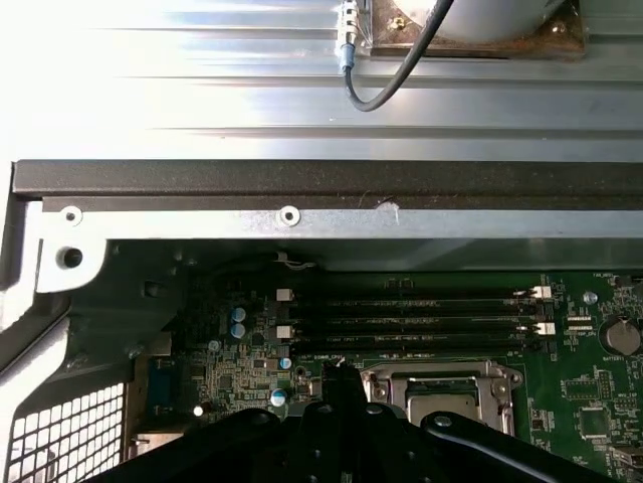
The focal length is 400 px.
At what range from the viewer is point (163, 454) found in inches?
3.40

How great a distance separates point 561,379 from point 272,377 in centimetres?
17.3

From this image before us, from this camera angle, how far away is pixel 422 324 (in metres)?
0.24

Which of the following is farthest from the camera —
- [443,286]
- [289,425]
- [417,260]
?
[443,286]

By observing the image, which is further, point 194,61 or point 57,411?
point 194,61

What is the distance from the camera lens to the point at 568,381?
0.778 ft

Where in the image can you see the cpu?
(448, 405)

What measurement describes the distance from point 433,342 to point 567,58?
240 millimetres

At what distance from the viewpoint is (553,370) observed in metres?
0.24

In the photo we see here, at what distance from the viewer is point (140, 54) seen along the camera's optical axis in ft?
0.95

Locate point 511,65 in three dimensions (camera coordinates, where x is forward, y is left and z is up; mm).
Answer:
(297, -145, 138)

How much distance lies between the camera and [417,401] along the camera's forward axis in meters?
0.22

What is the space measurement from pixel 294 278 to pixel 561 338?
0.549 ft

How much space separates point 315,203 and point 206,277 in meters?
0.16

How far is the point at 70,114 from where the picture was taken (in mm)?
274

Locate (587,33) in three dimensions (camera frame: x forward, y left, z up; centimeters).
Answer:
(29.9, -20.3, 16.3)

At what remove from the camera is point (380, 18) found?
11.52 inches

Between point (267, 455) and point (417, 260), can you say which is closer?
point (267, 455)
